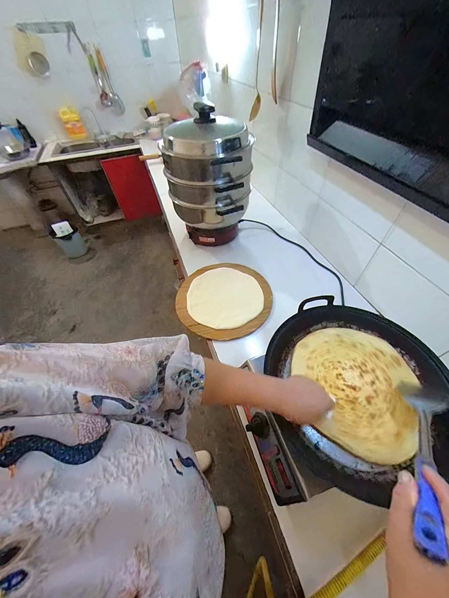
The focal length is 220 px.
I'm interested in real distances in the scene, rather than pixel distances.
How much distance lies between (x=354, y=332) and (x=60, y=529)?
604mm

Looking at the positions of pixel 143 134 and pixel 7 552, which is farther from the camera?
pixel 143 134

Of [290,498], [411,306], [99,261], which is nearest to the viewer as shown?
[290,498]

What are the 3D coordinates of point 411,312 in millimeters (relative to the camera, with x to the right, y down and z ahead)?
(612, 44, 720)

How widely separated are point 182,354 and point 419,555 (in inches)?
13.02

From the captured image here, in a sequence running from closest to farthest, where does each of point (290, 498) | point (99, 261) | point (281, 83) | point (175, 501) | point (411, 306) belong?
1. point (175, 501)
2. point (290, 498)
3. point (411, 306)
4. point (281, 83)
5. point (99, 261)

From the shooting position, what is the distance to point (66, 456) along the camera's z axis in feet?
0.586

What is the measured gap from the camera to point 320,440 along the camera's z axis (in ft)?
1.428

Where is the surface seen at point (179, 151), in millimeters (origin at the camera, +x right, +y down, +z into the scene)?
(-156, -513, 765)

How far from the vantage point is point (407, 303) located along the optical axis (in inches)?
28.83

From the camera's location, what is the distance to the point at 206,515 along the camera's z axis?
0.296 metres

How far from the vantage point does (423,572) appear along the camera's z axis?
0.198m

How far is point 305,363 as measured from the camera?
51.5 centimetres

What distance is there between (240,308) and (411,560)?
633mm

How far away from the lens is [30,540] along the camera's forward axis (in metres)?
0.134

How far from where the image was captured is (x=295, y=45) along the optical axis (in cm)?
79.6

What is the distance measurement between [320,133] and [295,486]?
996 millimetres

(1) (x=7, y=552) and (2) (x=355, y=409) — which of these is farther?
(2) (x=355, y=409)

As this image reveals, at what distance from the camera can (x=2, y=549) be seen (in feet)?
0.406

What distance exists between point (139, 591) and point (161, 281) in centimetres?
203.8

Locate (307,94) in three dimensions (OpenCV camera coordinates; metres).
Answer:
(0.350, -0.859, 0.926)

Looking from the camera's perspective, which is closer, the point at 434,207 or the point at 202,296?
the point at 434,207

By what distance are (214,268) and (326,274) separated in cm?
67.5
